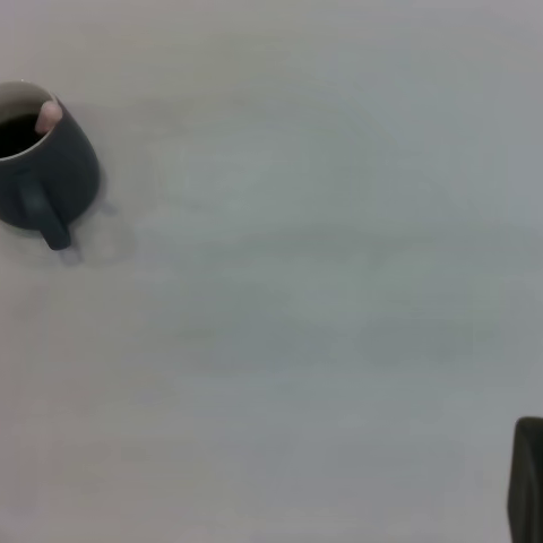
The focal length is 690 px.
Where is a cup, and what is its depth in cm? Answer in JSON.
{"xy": [31, 158], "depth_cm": 48.3}
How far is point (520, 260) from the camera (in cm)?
53.9
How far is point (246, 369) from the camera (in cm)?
49.3
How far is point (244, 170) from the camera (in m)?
0.580
